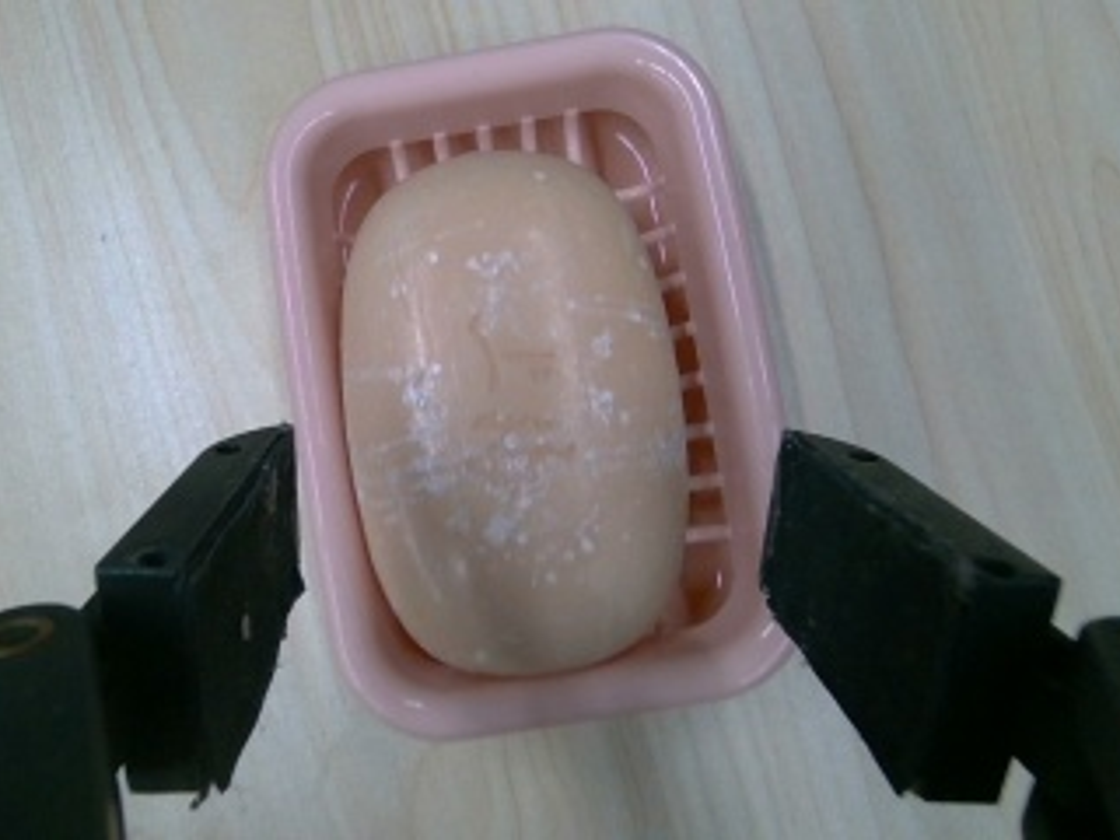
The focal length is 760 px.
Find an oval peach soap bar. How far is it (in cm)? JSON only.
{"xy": [505, 344], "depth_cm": 12.1}
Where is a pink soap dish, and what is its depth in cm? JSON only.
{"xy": [596, 96], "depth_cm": 13.6}
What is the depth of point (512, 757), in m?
0.161
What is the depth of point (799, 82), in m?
0.165
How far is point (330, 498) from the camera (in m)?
0.130
